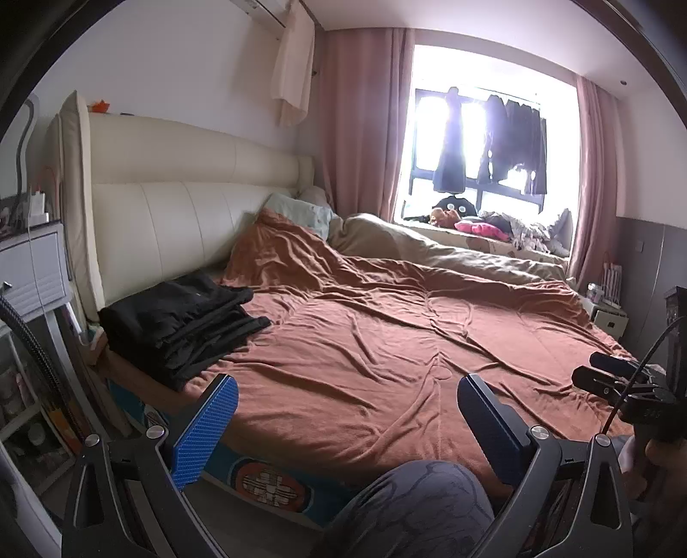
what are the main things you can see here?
a bed with a headboard, folded black fabric, pillows, pink curtains, a window, hanging dark clothes, plush toys, a small pale side table and a gripper.

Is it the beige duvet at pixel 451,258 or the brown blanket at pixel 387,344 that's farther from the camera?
beige duvet

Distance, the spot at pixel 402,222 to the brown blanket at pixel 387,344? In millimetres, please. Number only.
1596

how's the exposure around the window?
very bright and washed out

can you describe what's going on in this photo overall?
it's a bedroom with a big bed under a rumpled rust-coloured cover, a cream padded headboard and a stack of folded black fabric near the edge. behind it there's a window with pink curtains, dark clothes hanging up and a pile of soft things on the sill. two gripper jaws stick in from the bottom, and someone's knee and hand are showing too.

